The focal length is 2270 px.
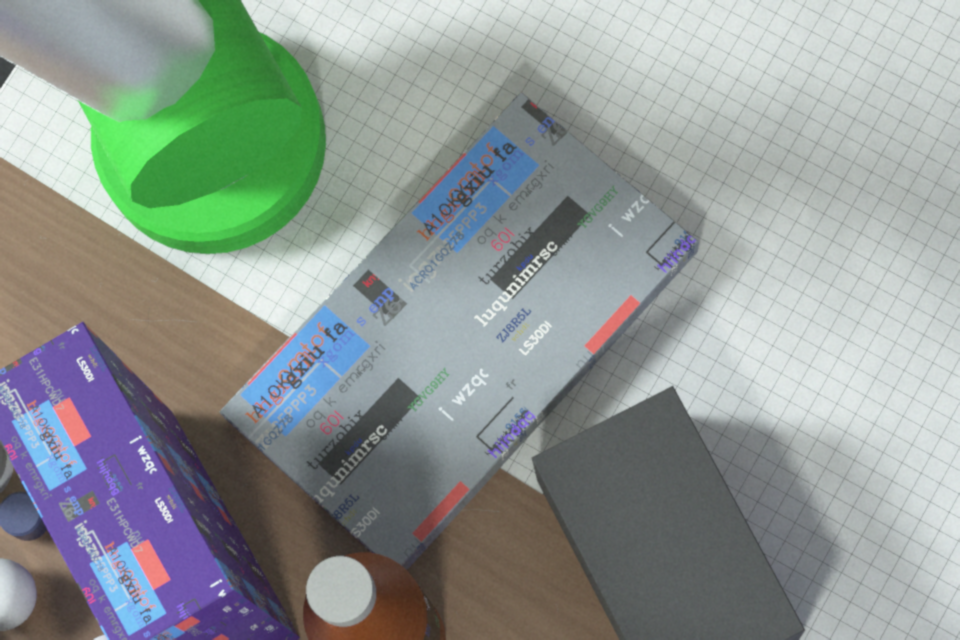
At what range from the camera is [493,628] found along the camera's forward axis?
1.251m

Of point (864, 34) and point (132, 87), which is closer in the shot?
point (132, 87)

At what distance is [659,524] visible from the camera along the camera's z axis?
1.183 meters

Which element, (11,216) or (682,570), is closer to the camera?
(682,570)

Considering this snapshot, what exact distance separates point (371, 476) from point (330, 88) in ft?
0.783

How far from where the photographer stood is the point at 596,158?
128.7cm

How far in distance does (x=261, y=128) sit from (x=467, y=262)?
0.155 metres

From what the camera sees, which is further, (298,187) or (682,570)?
(298,187)

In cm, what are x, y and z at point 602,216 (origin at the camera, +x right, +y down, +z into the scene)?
(6.9, -5.8, 127.9)

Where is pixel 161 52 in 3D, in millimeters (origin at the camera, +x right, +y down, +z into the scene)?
(-154, -129, 1098)

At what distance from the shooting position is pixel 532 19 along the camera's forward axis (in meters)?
1.336

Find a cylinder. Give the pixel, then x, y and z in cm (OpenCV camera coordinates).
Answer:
(21,517), at (-25.5, 11.0, 126.2)

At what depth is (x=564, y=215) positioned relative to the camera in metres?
1.280

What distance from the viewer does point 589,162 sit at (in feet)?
4.222

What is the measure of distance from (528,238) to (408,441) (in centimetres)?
13.3

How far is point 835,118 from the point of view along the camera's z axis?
51.53 inches

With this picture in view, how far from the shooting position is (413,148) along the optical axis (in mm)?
1321

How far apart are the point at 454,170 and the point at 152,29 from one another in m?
0.258
